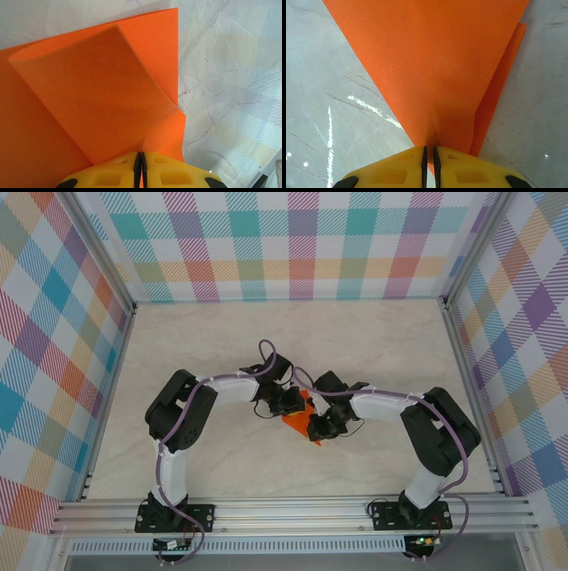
fingertips → the paper located at (435, 38): 0.06 metres
